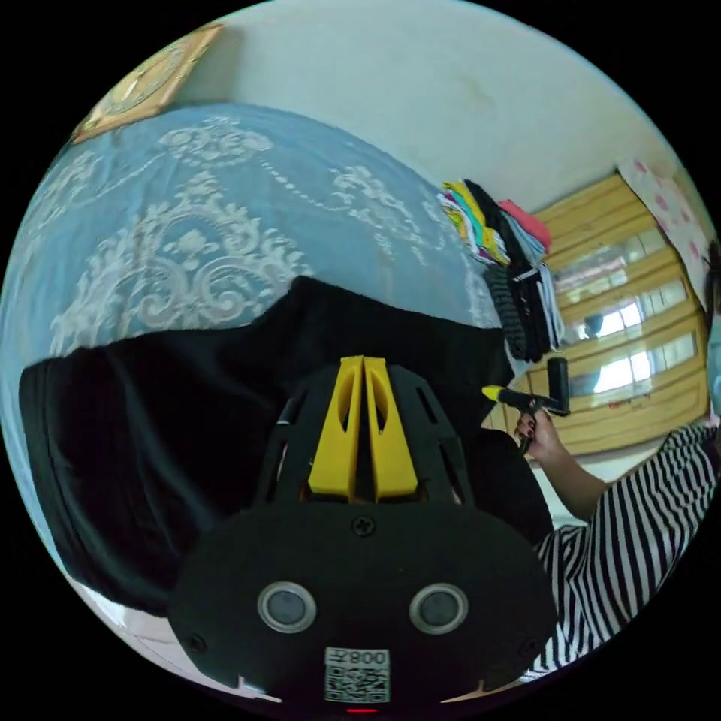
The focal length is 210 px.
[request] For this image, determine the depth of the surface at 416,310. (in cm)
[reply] 40.9 cm
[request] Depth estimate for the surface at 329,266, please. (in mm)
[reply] 308 mm
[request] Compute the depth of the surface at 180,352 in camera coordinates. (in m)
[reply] 0.146 m
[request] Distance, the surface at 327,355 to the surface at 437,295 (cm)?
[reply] 35.9 cm
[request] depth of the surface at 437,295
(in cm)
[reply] 47.7 cm
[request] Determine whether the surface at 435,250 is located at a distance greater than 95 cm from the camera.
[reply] no
